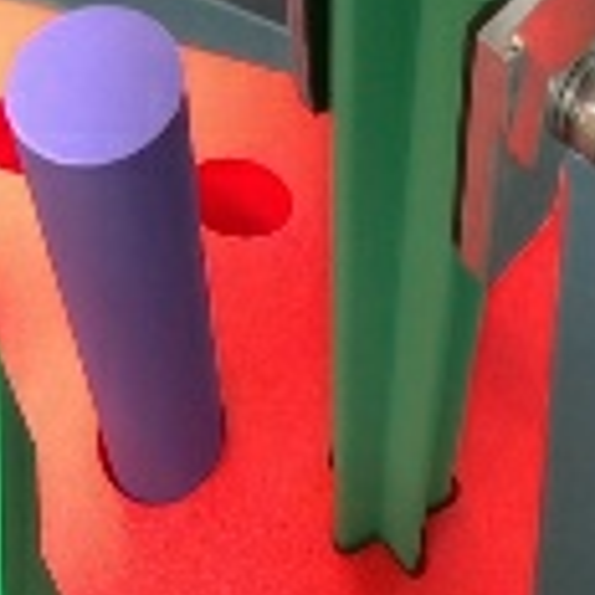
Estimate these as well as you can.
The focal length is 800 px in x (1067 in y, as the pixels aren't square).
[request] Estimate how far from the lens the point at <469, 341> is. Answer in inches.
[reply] 6.3
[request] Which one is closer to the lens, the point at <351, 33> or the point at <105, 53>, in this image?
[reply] point at <351, 33>
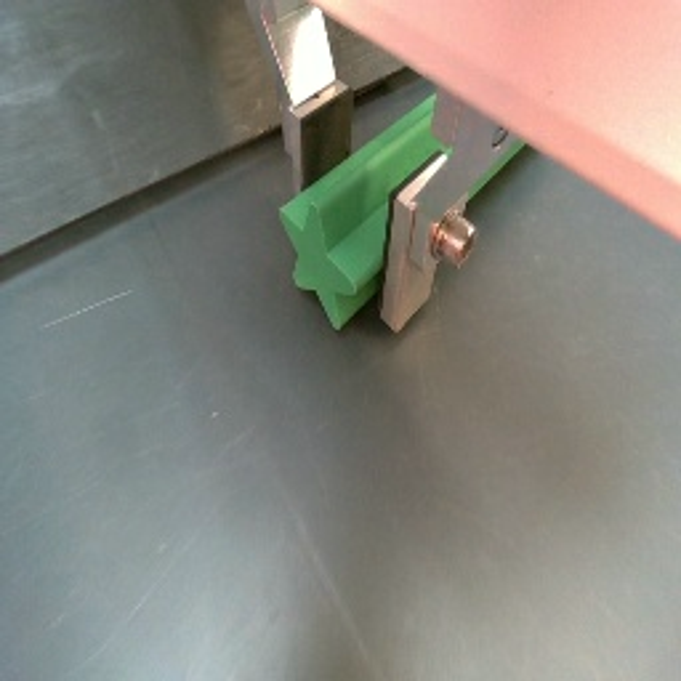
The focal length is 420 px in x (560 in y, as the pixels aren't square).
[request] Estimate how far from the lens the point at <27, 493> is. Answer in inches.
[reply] 4.6
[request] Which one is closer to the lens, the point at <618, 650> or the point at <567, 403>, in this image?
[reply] point at <618, 650>
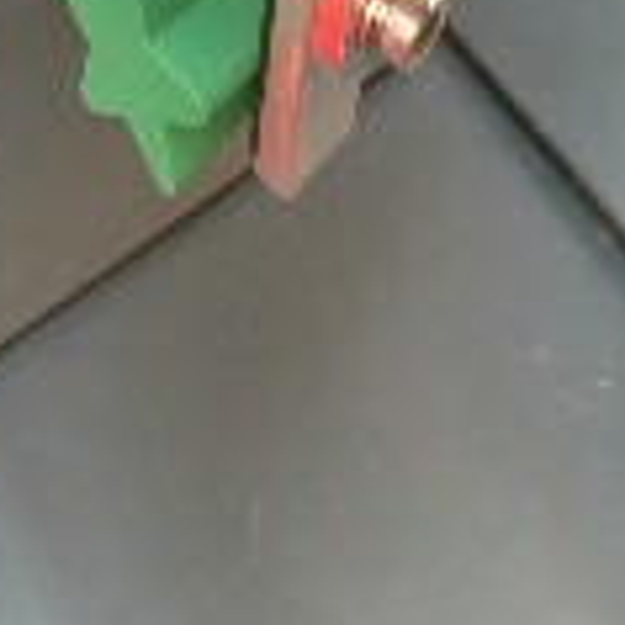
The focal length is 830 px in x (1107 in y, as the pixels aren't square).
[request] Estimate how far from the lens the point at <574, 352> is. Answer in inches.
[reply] 13.5
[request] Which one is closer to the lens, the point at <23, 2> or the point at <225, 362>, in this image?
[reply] point at <23, 2>
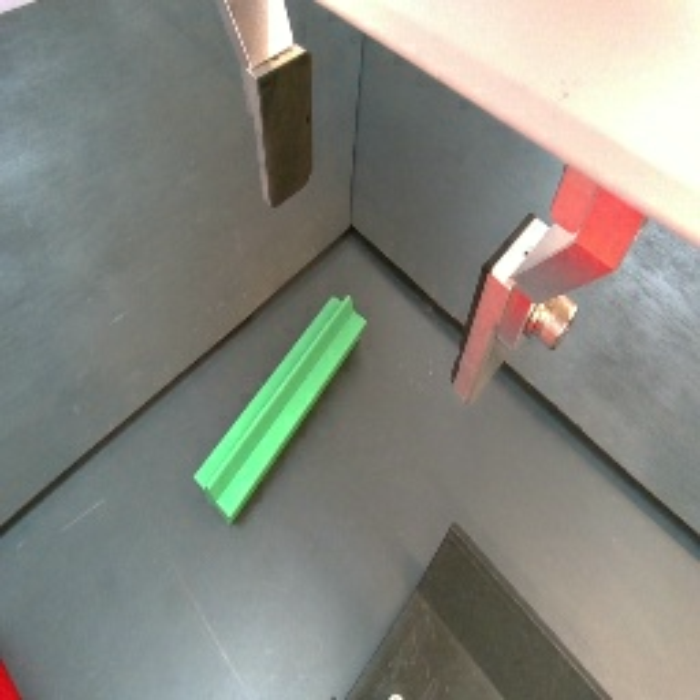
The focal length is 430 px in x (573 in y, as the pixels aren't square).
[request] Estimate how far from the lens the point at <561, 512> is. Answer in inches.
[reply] 11.5
